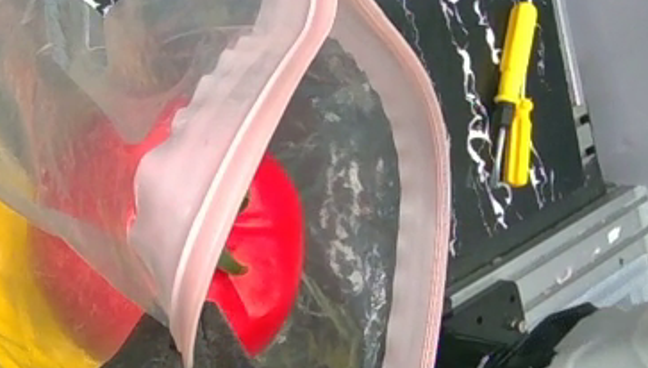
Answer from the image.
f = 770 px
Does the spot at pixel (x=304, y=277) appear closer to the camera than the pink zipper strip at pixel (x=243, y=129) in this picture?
nope
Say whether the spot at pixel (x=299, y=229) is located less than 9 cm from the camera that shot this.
nope
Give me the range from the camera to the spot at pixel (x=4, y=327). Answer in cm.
22.9 cm
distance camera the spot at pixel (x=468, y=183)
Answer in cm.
62.2 cm
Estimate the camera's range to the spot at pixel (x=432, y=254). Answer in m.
0.210 m
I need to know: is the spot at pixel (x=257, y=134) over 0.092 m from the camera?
yep
